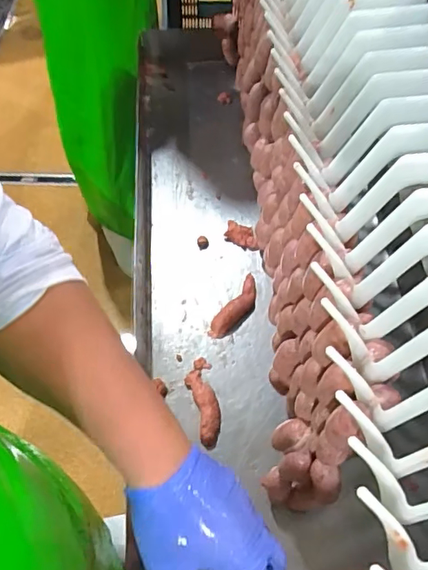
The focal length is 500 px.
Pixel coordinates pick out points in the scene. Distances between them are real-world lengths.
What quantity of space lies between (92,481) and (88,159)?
0.830 m

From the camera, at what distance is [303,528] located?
0.612m

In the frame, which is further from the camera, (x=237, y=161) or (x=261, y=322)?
(x=237, y=161)

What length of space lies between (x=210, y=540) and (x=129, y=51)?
3.289 ft

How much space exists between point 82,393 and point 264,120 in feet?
1.714

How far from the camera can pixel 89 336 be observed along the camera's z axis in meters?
0.366

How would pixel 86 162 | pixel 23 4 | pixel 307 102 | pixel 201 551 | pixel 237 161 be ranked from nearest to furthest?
pixel 201 551 → pixel 307 102 → pixel 237 161 → pixel 86 162 → pixel 23 4

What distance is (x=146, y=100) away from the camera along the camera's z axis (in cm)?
105.8

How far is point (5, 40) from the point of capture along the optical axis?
2.342 meters

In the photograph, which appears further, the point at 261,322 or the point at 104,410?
the point at 261,322

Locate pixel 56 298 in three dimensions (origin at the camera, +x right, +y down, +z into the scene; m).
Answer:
(-0.110, 0.010, 0.357)

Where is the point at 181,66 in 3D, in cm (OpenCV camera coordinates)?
(-7.0, -47.5, 112.5)

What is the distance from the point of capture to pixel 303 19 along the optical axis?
646mm

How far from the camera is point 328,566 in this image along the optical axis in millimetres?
583

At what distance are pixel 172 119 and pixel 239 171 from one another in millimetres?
254

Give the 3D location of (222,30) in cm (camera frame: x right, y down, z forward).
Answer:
(1.8, -52.0, 105.5)

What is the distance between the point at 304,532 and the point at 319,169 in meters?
0.438

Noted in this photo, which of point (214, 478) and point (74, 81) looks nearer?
point (214, 478)

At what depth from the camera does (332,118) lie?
55.0 centimetres

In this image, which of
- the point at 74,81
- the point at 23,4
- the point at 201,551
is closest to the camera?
the point at 201,551

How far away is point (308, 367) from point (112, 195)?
3.457 feet

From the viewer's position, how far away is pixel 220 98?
104.7 centimetres

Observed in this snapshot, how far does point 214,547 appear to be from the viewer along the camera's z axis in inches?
13.80
